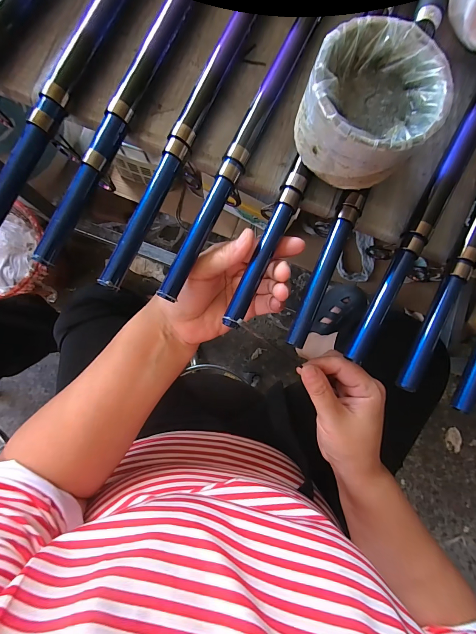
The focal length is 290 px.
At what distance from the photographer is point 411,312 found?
102.9cm

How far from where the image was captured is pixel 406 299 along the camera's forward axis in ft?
3.367

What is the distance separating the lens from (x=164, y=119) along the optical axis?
23.2 centimetres

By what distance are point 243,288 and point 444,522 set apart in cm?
128.2

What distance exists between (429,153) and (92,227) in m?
0.810

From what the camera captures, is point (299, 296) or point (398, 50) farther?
point (299, 296)

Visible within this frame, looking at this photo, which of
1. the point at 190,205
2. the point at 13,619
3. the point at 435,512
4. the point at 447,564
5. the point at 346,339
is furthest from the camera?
the point at 435,512

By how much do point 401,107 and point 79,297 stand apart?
0.510 meters

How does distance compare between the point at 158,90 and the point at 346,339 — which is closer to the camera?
the point at 158,90

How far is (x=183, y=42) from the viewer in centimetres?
23.5

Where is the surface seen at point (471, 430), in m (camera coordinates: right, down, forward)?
(0.821, 0.400, 1.034)

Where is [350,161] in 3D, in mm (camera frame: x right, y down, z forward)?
(71, -97, 184)

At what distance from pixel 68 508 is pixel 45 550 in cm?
7.6

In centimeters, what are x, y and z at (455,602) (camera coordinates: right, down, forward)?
(19.1, 25.1, 25.8)

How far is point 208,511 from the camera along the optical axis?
20.5cm

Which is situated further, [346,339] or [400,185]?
[346,339]

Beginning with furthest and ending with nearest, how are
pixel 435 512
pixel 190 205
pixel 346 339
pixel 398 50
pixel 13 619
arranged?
pixel 435 512, pixel 190 205, pixel 346 339, pixel 398 50, pixel 13 619

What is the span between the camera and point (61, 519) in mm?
234

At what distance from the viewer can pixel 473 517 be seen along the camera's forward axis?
1010 mm

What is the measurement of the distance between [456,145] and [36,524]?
42.7cm

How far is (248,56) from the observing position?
24.0cm

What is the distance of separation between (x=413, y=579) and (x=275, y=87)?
0.421 m

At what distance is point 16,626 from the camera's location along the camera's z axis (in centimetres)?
14.0
